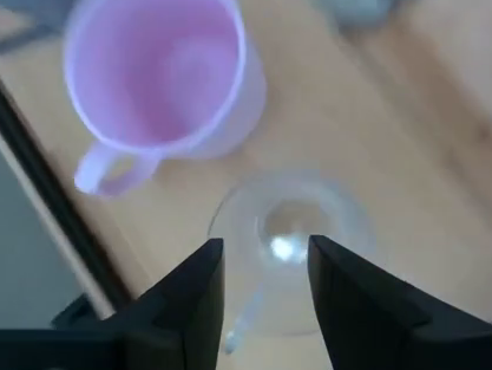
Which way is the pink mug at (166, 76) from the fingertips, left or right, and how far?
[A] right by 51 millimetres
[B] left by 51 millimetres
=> [B] left by 51 millimetres
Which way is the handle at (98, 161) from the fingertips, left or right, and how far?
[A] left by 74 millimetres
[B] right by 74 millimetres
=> [A] left by 74 millimetres
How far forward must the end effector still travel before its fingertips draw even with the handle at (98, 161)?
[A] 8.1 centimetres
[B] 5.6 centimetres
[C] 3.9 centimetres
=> [A] 8.1 centimetres
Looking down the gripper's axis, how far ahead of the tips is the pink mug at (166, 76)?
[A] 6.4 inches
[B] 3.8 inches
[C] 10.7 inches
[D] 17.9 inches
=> [A] 6.4 inches
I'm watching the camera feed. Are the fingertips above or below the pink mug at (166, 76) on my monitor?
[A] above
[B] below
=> [B] below
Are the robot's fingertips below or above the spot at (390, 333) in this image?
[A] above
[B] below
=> [A] above
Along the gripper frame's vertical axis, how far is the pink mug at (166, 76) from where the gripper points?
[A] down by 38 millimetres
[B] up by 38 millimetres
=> [B] up by 38 millimetres
